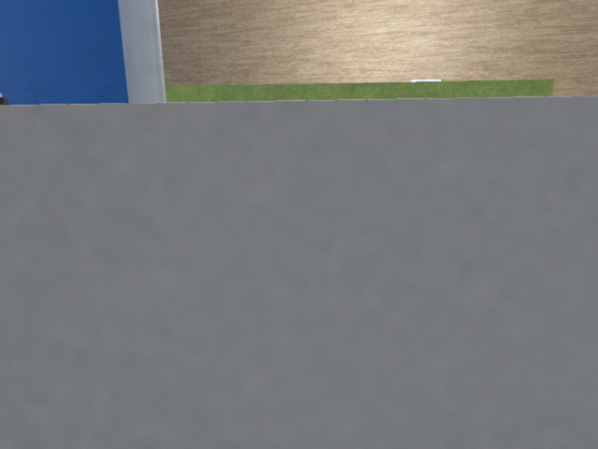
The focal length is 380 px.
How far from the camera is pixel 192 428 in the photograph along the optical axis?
33.7 centimetres

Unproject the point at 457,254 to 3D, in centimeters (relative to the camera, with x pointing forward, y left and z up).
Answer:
(27.1, -11.1, -2.1)

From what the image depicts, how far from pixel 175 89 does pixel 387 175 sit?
1.17m

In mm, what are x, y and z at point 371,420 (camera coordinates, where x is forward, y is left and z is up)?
(322, -60, -164)

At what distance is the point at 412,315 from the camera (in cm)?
28.8

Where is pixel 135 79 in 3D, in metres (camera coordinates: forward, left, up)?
(0.840, 0.358, 0.317)

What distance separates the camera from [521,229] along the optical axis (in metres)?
0.26

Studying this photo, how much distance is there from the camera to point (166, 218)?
27.5 cm

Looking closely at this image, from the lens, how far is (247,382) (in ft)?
1.04

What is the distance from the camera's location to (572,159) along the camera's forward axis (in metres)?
0.25

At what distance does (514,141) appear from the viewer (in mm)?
244

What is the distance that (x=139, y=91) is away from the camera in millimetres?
845

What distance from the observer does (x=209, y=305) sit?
29.6cm
